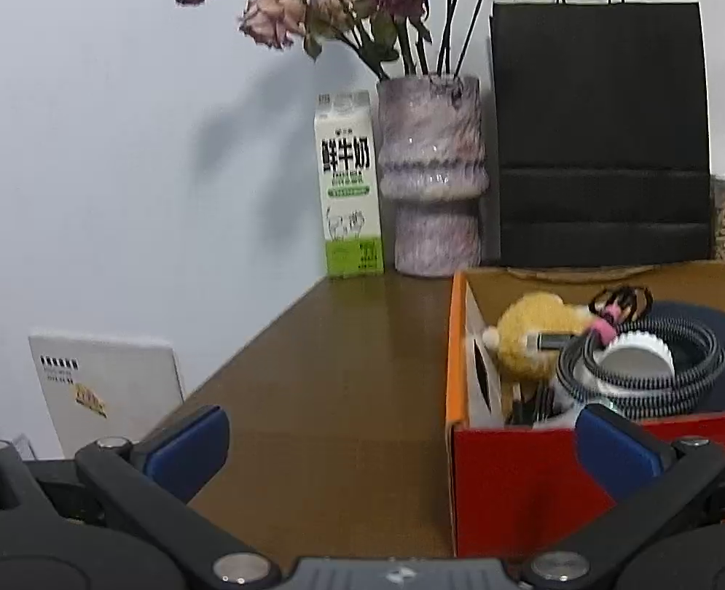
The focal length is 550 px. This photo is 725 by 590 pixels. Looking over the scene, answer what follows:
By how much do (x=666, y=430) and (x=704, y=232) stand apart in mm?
489

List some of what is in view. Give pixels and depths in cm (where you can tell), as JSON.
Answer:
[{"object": "coiled braided cable", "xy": [648, 362]}, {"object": "brown table", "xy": [334, 399], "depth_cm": 38.5}, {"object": "yellow plush toy", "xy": [527, 334], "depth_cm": 33.7}]

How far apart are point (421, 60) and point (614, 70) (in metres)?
0.224

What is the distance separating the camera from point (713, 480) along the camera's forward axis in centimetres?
7.5

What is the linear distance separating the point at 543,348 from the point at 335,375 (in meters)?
0.175

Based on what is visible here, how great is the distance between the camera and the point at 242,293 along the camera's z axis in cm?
88.0

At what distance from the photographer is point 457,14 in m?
0.648

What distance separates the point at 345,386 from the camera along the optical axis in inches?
15.75

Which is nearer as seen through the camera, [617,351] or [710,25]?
[617,351]

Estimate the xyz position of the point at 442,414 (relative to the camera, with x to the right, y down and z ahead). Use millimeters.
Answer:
(52, 78, 348)

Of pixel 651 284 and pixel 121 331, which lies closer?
pixel 651 284

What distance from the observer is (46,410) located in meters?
1.135

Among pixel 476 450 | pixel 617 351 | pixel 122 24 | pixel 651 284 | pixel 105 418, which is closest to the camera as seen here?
pixel 476 450

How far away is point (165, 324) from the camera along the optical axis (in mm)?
947

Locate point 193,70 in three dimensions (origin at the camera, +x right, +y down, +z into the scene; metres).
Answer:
(-0.276, -0.354, 0.790)

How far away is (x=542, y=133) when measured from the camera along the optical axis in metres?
0.580

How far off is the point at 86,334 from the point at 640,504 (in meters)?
1.130

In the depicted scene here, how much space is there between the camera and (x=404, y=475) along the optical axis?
28.8 centimetres
